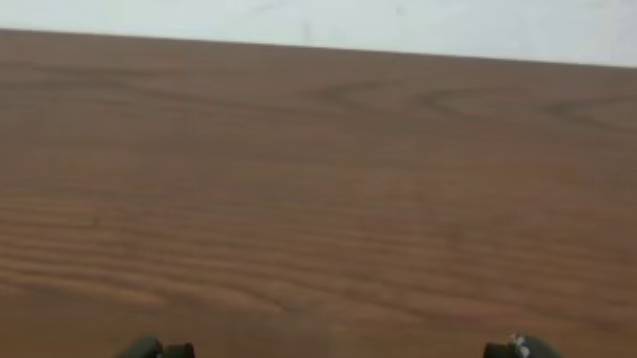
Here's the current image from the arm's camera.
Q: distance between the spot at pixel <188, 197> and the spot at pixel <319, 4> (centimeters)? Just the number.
26.8
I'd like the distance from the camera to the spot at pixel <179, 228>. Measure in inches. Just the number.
15.0
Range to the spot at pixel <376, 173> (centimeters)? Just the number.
43.4
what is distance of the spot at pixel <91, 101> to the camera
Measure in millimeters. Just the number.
512
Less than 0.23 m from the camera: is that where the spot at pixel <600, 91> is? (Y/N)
N
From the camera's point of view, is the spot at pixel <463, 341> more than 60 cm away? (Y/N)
N
